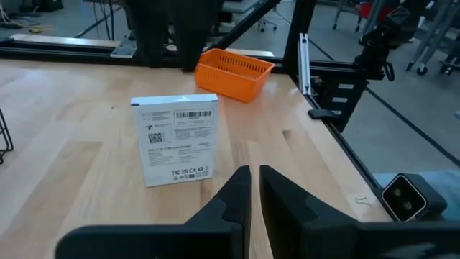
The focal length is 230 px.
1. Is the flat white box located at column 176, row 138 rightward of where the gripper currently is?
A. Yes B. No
B
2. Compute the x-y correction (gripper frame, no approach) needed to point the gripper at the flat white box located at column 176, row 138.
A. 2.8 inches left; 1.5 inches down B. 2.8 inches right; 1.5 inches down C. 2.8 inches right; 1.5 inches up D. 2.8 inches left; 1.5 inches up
A
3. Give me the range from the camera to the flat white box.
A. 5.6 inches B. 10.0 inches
B
